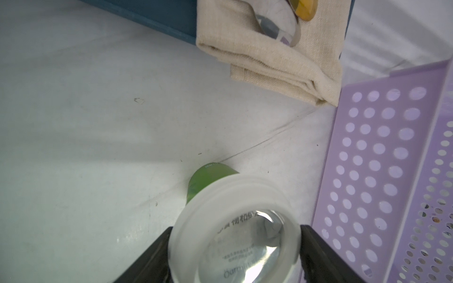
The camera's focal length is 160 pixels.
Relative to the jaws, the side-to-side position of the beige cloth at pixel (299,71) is 48 mm right.
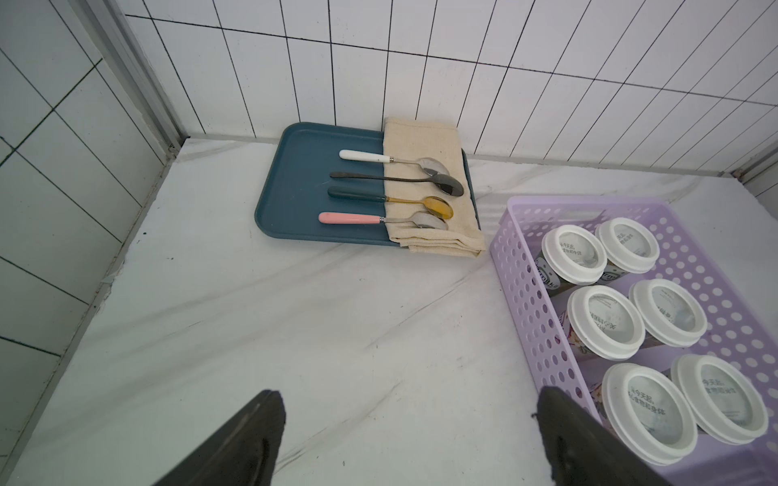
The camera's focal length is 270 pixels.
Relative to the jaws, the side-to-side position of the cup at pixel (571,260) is 184 mm right.
